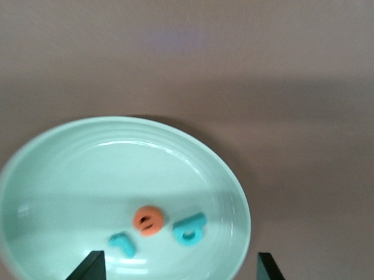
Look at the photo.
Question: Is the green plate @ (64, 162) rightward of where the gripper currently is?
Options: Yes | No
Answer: No

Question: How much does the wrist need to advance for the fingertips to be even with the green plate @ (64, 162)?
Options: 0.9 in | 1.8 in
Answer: 1.8 in

